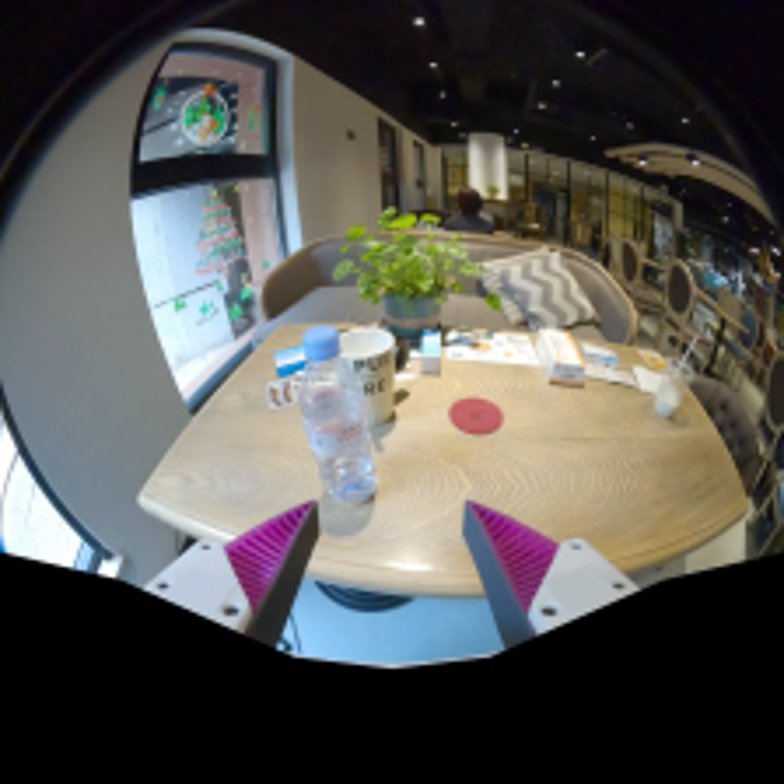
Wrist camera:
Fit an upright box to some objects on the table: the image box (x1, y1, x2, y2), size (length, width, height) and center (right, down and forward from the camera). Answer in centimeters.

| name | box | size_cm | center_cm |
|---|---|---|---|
| clear plastic water bottle | [298, 326, 378, 504] | [6.1, 4.0, 21.3] | [-5.4, 4.6, 30.8] |

